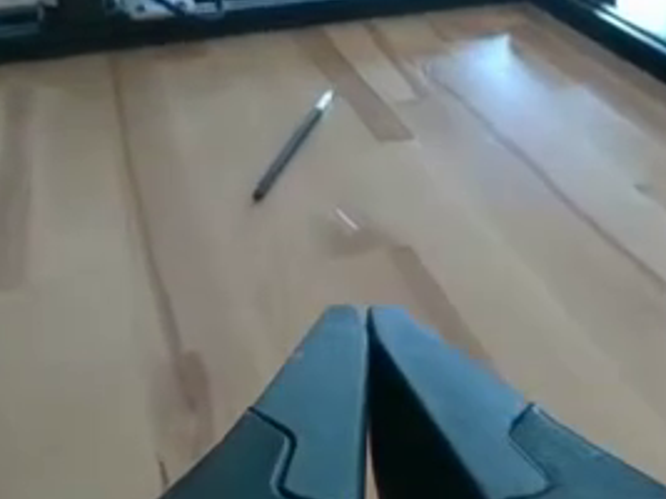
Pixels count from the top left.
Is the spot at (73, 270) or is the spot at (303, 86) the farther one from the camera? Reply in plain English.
The spot at (303, 86) is farther.
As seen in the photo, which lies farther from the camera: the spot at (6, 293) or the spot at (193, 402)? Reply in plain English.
My answer is the spot at (6, 293).
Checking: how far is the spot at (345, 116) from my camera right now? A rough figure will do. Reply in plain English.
Roughly 51 cm.
